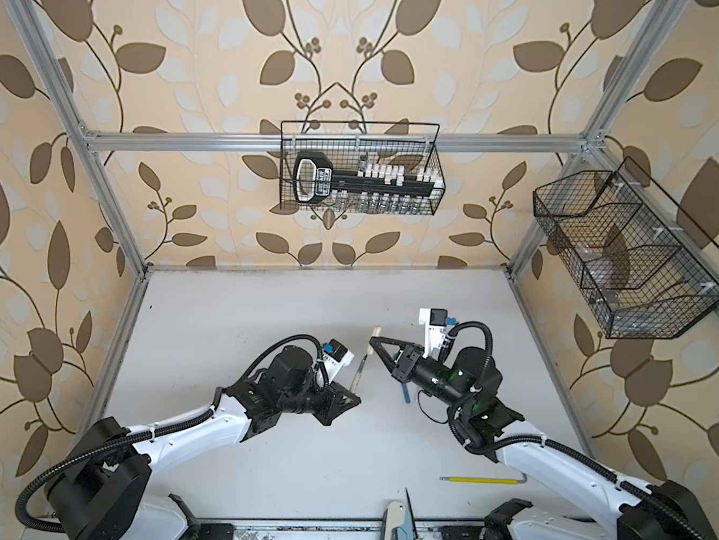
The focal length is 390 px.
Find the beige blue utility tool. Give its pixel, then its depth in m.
(394, 525), 0.751 m
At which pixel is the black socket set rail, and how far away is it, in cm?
(376, 187), 83.5 cm
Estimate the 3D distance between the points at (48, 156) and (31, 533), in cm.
74.8
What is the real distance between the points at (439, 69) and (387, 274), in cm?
55.6
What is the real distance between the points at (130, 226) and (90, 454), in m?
0.88
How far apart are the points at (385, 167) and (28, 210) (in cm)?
72.9
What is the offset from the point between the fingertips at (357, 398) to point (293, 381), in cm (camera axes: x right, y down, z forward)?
-12.5, -6.1, -13.8
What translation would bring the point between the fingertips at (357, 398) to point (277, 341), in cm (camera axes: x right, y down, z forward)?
-16.1, -11.5, -0.7
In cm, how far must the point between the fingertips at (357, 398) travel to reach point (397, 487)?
21.7
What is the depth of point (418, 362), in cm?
69.4
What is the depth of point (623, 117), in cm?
86.2
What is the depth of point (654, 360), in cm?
77.4
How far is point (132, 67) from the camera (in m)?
0.83
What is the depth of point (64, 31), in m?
0.79
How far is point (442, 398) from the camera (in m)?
0.67
